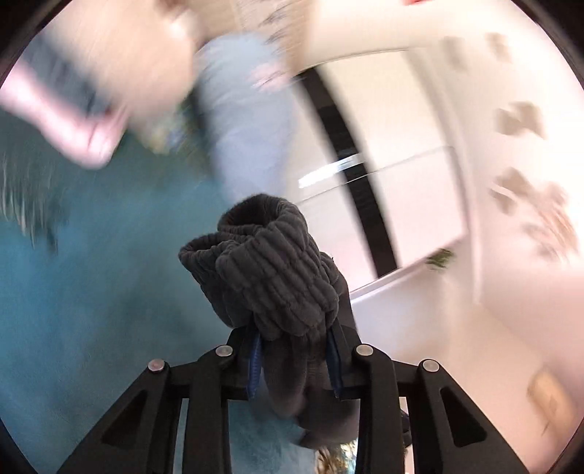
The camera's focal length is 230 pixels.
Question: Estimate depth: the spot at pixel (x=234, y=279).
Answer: approx. 91 millimeters

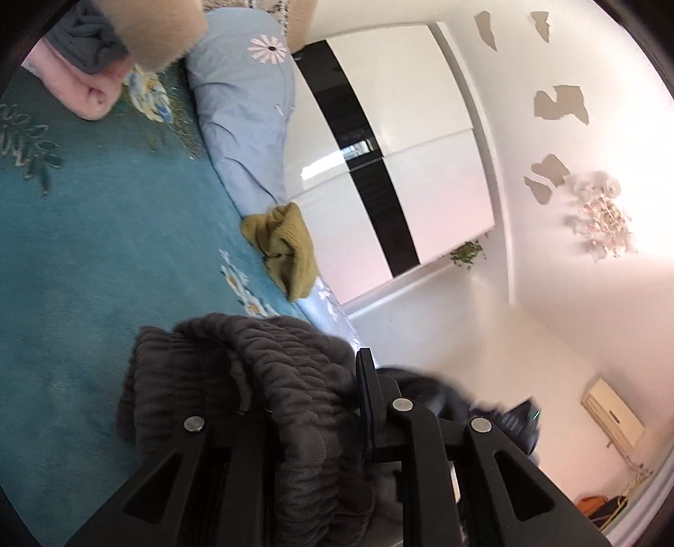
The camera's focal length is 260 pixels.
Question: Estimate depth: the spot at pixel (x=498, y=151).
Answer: approx. 1883 millimeters

